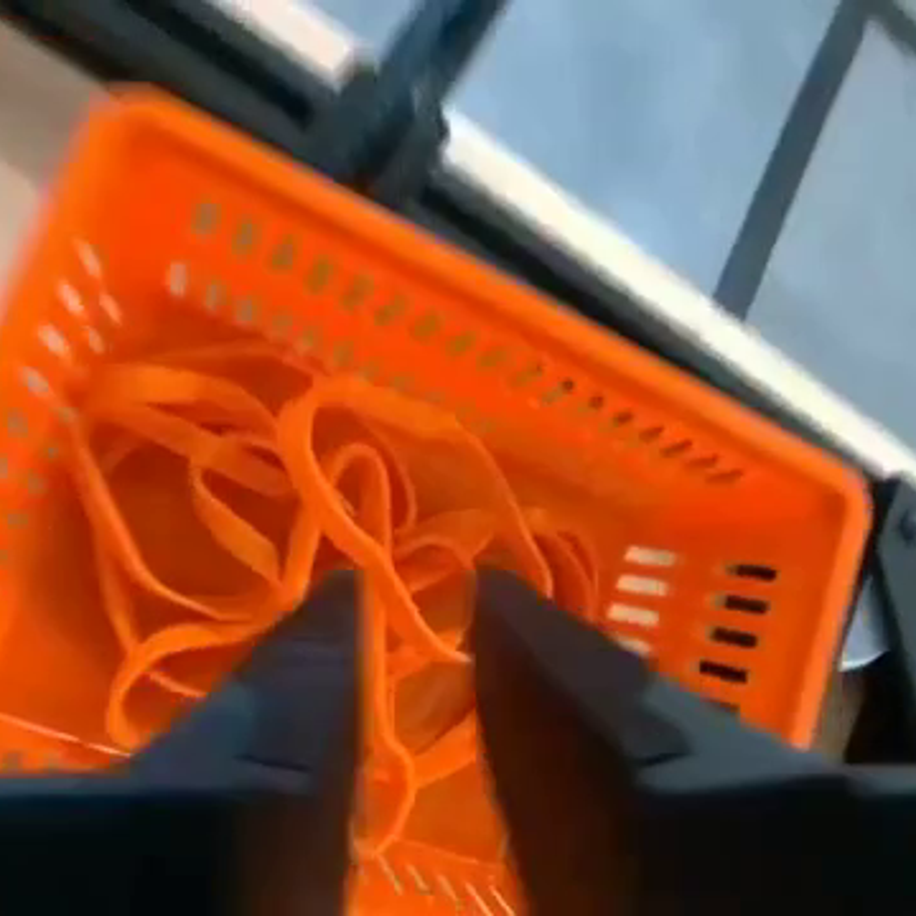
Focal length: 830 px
Relative to my fingers, the orange basket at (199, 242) is on my left.
The approach depth from the fingertips to the orange basket is about 2 in.
